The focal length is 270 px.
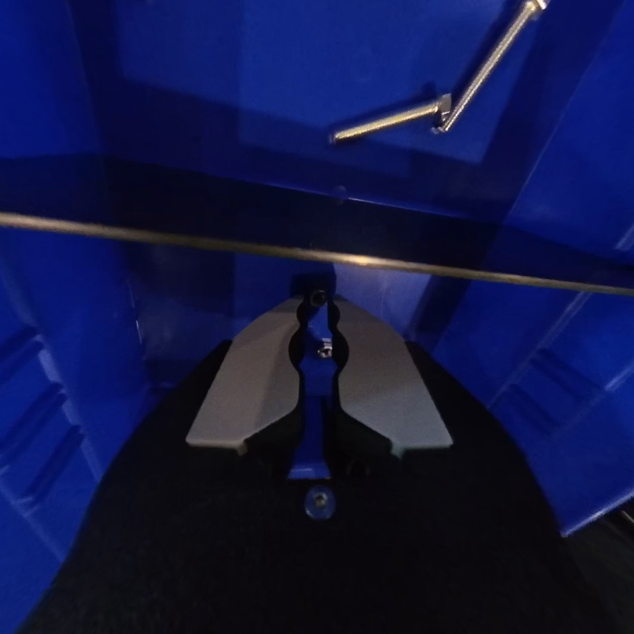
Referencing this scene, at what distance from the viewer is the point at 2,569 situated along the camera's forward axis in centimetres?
7.9

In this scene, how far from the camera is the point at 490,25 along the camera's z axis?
9.6cm

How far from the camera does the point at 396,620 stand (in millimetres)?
38

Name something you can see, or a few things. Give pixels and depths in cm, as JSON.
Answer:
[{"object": "blue bin", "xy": [103, 343], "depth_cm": 11.2}, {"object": "nut", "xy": [323, 350], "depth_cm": 16.5}]

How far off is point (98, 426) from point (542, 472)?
7.86 inches

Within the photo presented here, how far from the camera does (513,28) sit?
3.63 inches

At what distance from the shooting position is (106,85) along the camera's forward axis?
0.09m

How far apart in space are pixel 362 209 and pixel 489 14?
0.08 m

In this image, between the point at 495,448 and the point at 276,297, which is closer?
the point at 495,448

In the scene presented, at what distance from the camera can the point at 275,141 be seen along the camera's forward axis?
4.10 inches

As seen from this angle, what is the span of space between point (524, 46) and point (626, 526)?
0.43 metres

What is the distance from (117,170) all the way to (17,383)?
7.7 cm

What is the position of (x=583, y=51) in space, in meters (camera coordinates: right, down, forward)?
(0.105, -0.104, 0.104)

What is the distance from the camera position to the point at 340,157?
0.11 meters

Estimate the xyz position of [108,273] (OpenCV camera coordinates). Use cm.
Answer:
(-8.6, -1.8, 10.9)

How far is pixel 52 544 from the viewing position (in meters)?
0.10

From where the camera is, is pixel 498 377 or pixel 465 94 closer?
pixel 465 94

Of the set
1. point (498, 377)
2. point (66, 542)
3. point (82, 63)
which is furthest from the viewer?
point (498, 377)
